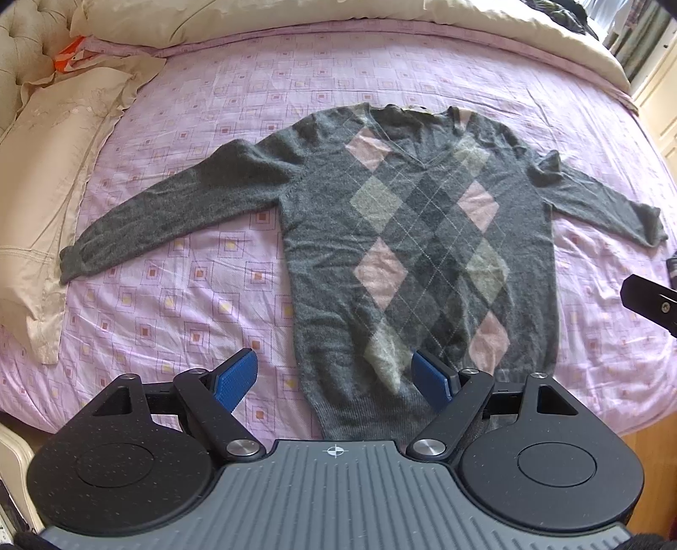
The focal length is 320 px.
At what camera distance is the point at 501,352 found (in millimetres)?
353

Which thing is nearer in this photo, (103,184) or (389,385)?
(389,385)

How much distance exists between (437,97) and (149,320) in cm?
60.2

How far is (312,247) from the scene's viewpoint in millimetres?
390

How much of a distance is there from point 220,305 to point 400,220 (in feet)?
0.839

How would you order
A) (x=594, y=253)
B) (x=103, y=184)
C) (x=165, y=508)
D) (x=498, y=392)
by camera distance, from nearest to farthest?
(x=165, y=508), (x=498, y=392), (x=594, y=253), (x=103, y=184)

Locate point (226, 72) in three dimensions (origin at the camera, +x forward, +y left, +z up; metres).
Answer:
(0.528, 0.231, 0.448)

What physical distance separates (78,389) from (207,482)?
1.559 ft

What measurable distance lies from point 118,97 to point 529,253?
0.887 m

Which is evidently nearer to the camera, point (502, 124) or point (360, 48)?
point (502, 124)

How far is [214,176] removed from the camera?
427mm

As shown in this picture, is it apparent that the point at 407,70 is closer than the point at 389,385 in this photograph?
No

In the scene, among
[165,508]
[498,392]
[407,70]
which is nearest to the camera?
[165,508]

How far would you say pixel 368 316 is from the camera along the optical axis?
364 millimetres

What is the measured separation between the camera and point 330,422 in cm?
33.1

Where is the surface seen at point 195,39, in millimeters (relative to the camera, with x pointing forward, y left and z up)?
(542, 343, 601)

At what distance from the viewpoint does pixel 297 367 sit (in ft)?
1.152

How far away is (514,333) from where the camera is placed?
0.360 metres

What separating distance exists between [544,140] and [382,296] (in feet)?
1.535

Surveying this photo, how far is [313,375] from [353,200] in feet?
0.753

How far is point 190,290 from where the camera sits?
382mm

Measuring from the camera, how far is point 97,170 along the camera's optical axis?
18.09 inches

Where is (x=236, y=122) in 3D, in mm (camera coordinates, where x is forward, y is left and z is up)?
(470, 169, 277)
